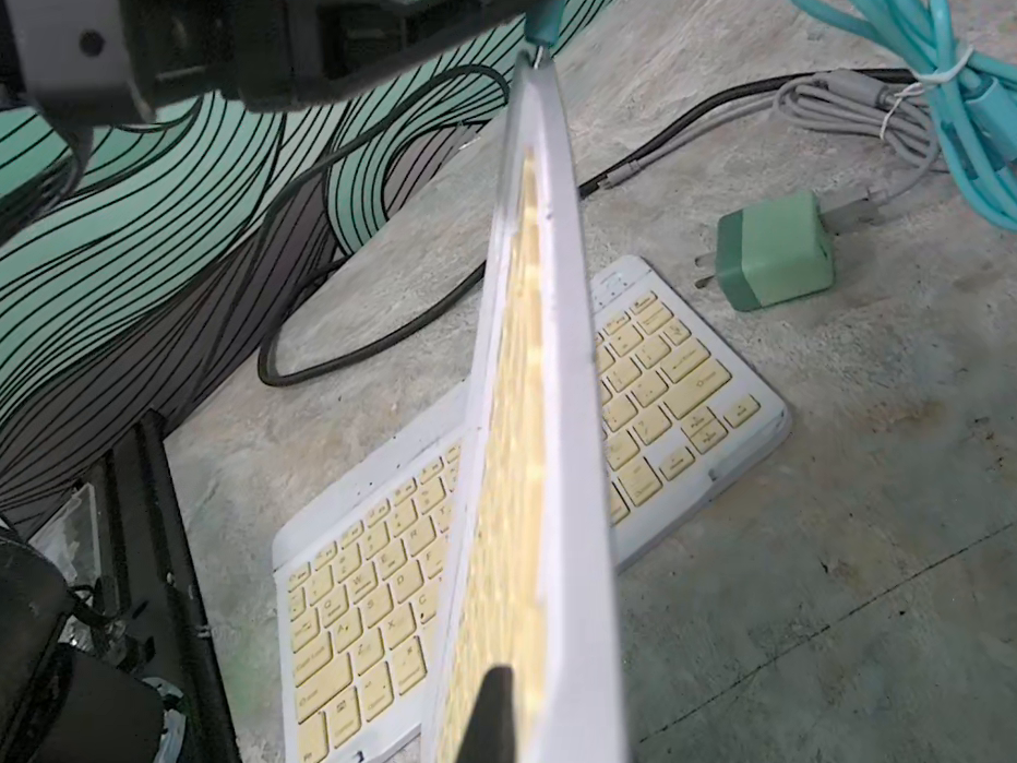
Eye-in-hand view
The vertical direction in the picture that takes the teal connector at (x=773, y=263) to the white keyboard at (x=693, y=418) is down.
Centring the teal connector horizontally in the photo means moving it to the left.
